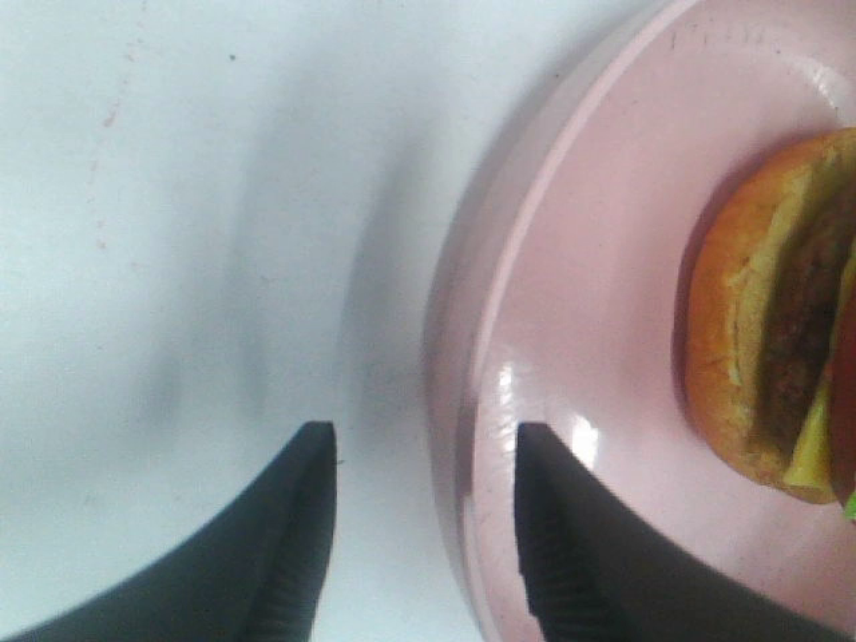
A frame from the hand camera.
from the fingertips, is the burger under 5cm away
(yes/no)

no

so is the pink plate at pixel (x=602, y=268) left of the tool tip or what
(yes/no)

no

The pink plate: still ahead of the fingertips after they advance 3cm in the direction they face? (yes/no)

yes

